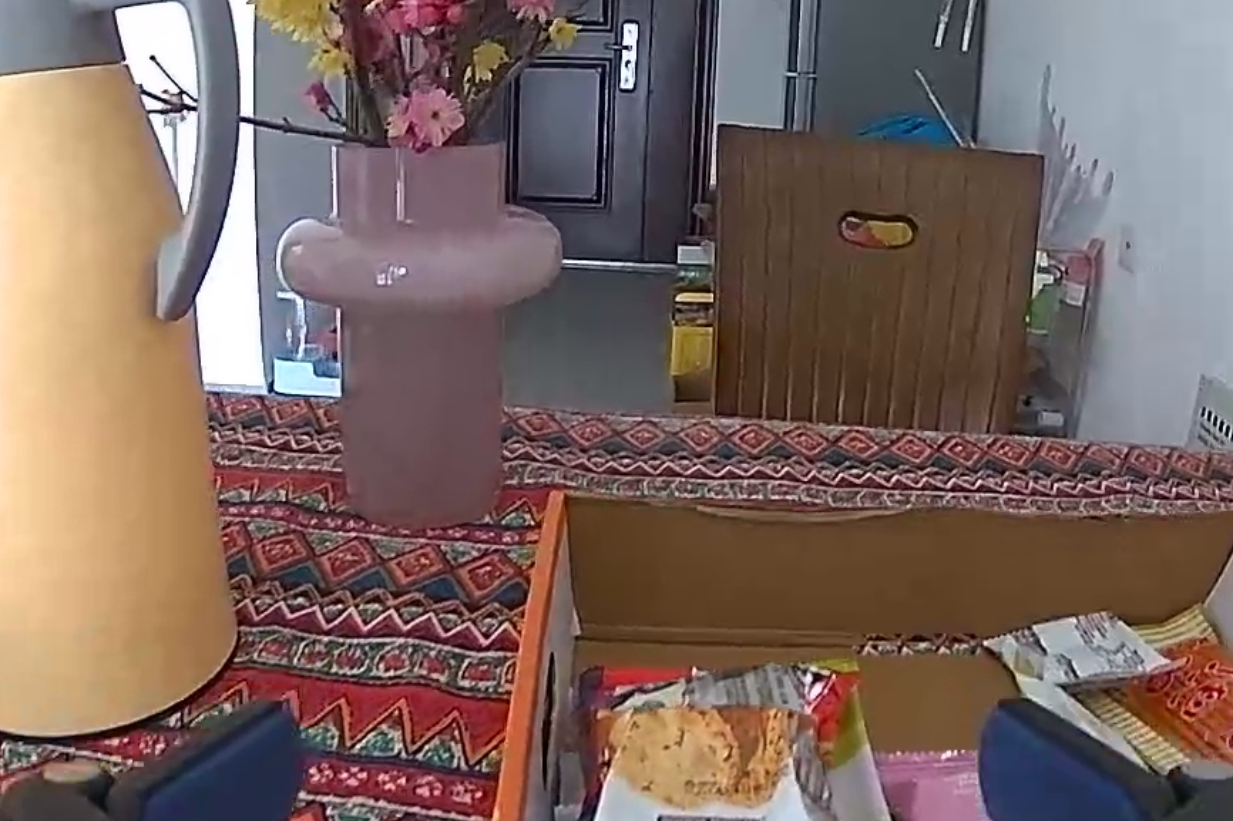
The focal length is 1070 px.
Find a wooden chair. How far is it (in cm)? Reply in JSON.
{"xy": [872, 282], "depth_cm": 123.5}
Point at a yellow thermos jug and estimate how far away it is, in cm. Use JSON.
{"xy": [39, 339], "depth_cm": 31.8}
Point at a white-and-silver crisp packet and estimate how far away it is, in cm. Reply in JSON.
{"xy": [729, 780], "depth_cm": 26.6}
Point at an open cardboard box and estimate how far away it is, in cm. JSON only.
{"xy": [886, 559], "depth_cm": 44.8}
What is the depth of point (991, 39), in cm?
280.8
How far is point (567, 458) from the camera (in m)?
0.661
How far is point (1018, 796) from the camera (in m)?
0.123
